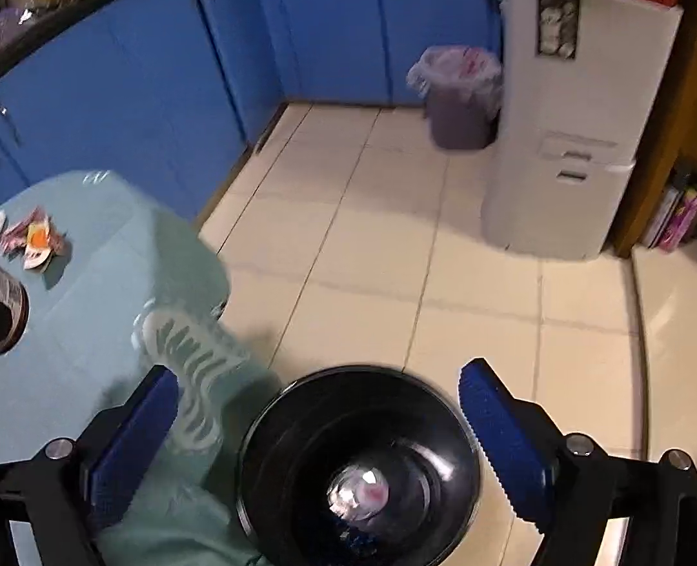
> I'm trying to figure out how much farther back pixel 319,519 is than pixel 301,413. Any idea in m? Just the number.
0.067
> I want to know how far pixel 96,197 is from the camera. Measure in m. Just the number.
0.371
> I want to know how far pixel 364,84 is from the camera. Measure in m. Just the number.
1.388
